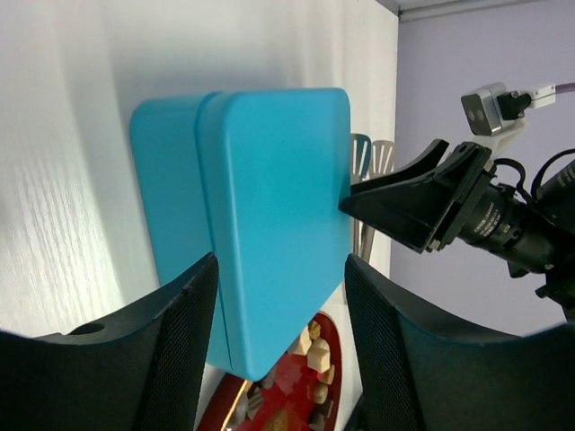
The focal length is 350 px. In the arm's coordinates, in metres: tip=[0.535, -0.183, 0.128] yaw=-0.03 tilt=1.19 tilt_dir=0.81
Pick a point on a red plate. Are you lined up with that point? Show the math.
Red plate: pixel (286, 409)
Where the gripper would land if lowered straight down: (120, 237)
Error right in the image ≈ 0.202 m
Error up in the image ≈ -0.234 m
Image right, in the arm's axes = (cos(yaw), sin(yaw)) = (cos(-0.03), sin(-0.03)) = (1.000, -0.030)
Image up, in the arm's axes = (-sin(yaw), cos(yaw)) = (0.030, 1.000)
Move = error right × image right + error up × image up = 0.202 × (1.000, -0.030) + (-0.234) × (0.030, 1.000) = (0.195, -0.240) m
New position = tip + move = (0.535, -0.183) + (0.195, -0.240) = (0.730, -0.423) m
Length of the move = √(0.195² + (-0.240)²) = 0.309 m
Lined up (within 0.02 m)? 0.309 ≥ 0.02, so no
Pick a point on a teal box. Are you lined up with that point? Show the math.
Teal box: pixel (243, 172)
Where the gripper would land if lowered straight down: (120, 237)
Error right in the image ≈ 0.026 m
Error up in the image ≈ 0.037 m
Image right, in the arm's axes = (cos(yaw), sin(yaw)) = (cos(-0.03), sin(-0.03)) = (1.000, -0.030)
Image up, in the arm's axes = (-sin(yaw), cos(yaw)) = (0.030, 1.000)
Move = error right × image right + error up × image up = 0.026 × (1.000, -0.030) + 0.037 × (0.030, 1.000) = (0.027, 0.036) m
New position = tip + move = (0.535, -0.183) + (0.027, 0.036) = (0.562, -0.147) m
Length of the move = √(0.027² + 0.036²) = 0.045 m
Lined up (within 0.02 m)? 0.045 ≥ 0.02, so no
